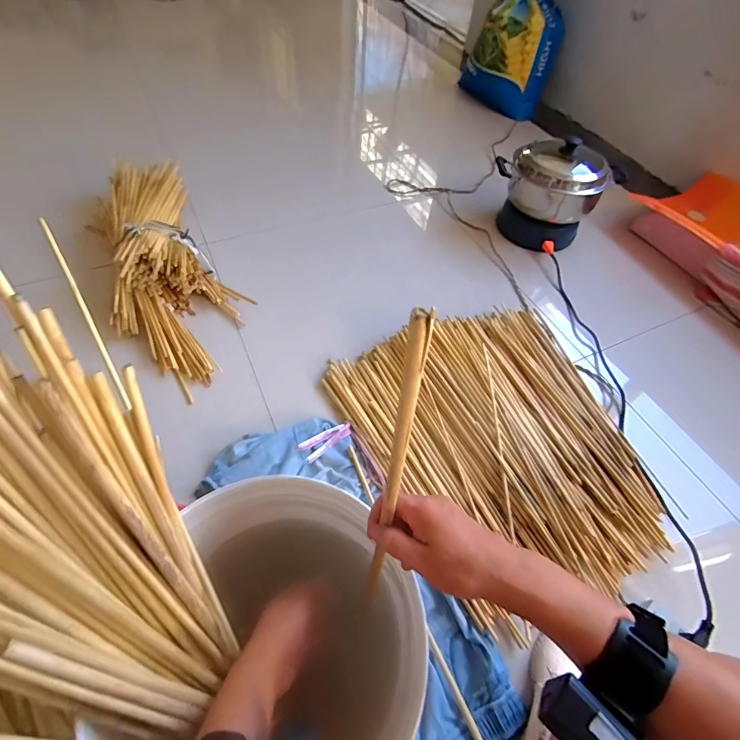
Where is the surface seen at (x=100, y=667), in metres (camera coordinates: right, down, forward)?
(-0.221, 0.243, 0.344)

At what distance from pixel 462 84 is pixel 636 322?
4.429 feet

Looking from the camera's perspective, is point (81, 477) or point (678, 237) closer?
point (81, 477)

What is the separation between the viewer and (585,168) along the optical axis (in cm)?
121.7

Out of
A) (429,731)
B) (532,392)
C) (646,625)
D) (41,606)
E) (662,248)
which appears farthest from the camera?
(662,248)

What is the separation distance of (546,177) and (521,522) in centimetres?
96.5

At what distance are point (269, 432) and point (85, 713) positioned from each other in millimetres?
578

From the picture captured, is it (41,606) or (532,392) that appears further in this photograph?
(532,392)

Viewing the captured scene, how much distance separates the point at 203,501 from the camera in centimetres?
44.5

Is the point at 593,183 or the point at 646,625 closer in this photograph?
the point at 646,625

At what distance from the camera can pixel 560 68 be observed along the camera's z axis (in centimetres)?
198.2

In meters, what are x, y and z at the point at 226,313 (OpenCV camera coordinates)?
(-0.382, -0.151, 1.086)

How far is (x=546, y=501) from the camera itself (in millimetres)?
778

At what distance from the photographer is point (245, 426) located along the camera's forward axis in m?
0.90

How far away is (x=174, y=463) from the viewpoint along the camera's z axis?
83.0 centimetres

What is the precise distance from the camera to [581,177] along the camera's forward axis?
123.6 cm

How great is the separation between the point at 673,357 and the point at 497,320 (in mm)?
953

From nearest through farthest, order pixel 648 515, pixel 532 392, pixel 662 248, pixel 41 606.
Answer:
pixel 41 606 < pixel 648 515 < pixel 532 392 < pixel 662 248

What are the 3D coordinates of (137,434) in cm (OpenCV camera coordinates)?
(-21.0, 5.8, 37.3)

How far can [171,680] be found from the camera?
0.37 metres

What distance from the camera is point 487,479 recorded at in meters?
0.82

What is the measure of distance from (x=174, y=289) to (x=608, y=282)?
146.3 centimetres

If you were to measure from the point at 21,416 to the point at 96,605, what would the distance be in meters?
0.17
